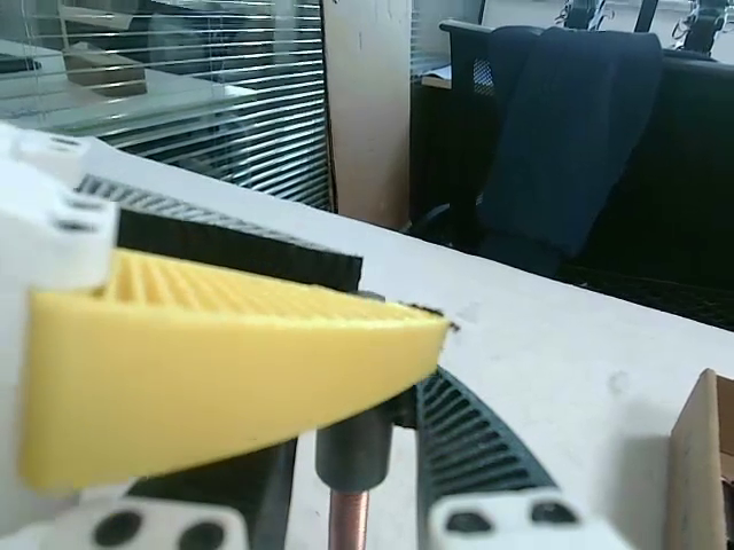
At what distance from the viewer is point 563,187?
47.5 cm

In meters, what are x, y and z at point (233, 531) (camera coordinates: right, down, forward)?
(-0.020, 0.035, 0.071)

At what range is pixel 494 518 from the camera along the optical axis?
0.248 feet

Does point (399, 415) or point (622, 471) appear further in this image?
point (622, 471)

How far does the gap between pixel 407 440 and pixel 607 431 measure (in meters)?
0.12

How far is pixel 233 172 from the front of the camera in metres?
1.12

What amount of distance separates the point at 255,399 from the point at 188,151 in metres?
1.04

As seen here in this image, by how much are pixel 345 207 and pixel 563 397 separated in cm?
120.2

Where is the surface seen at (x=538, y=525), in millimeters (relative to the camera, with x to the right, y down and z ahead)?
(23, 36, 74)

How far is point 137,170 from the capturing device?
0.58 metres

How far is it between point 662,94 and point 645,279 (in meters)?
0.26

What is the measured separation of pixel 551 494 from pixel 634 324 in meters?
0.36

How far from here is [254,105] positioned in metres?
1.11

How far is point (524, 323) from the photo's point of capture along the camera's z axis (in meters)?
0.39

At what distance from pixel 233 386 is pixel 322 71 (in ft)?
4.25

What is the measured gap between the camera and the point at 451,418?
0.10 metres

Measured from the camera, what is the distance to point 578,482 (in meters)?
0.27

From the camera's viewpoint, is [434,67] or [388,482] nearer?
[388,482]

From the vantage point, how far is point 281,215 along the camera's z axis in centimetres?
51.8

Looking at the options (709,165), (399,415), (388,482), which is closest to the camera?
(399,415)

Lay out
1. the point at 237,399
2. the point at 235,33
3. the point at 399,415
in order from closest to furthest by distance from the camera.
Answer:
the point at 237,399
the point at 399,415
the point at 235,33

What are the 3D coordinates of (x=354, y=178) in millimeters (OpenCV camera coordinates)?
(-66, -281, 1485)

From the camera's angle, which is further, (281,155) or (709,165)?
(281,155)
